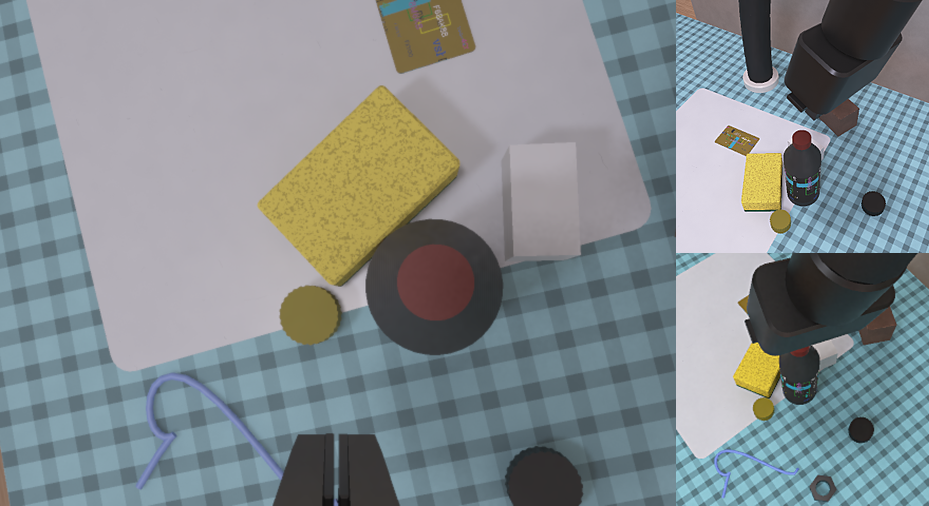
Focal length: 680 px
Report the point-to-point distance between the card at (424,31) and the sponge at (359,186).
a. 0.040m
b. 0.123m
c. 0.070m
b
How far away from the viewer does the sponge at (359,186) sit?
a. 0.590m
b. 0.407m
b
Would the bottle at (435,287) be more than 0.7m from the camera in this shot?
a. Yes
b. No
b
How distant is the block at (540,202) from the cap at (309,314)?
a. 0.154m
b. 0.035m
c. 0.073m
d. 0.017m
a
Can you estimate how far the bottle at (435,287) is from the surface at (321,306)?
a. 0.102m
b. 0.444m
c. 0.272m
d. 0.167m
d
